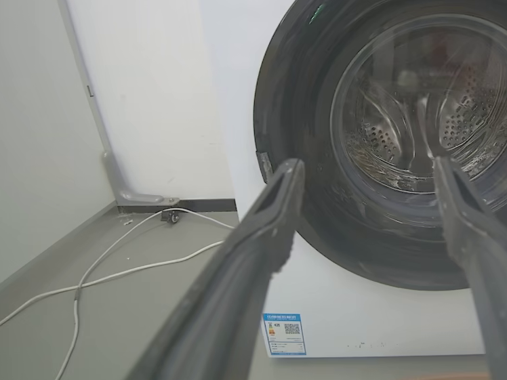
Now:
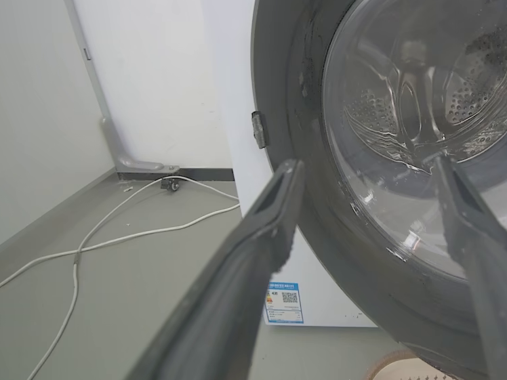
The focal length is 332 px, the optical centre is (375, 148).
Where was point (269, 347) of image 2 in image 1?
[271, 379]
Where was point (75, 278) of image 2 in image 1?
[76, 314]
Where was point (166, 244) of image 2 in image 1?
[167, 277]
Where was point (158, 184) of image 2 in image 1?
[158, 217]
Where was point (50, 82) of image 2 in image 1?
[54, 119]
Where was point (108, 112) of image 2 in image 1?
[109, 147]
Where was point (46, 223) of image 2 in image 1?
[47, 259]
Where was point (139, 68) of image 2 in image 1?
[141, 102]
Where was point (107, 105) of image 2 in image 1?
[109, 139]
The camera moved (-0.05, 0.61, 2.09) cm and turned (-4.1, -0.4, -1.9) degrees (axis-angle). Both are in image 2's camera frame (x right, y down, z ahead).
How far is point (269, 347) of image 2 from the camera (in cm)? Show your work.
Match in image 1: (271, 379)
Lens distortion: too large to triangulate
Depth by eye ≈ 62.8 cm
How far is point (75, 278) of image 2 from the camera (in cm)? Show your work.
Match in image 1: (76, 314)
Lens distortion: too large to triangulate
Depth by eye ≈ 78.7 cm
